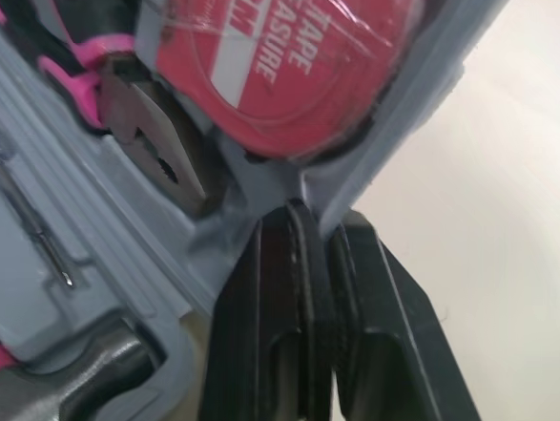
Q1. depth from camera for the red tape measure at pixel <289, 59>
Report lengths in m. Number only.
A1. 0.066

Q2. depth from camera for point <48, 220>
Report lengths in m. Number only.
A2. 0.126

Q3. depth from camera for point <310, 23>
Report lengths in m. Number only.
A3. 0.062

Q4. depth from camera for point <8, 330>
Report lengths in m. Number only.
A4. 0.106

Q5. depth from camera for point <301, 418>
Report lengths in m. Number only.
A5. 0.062

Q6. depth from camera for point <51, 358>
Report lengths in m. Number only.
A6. 0.104

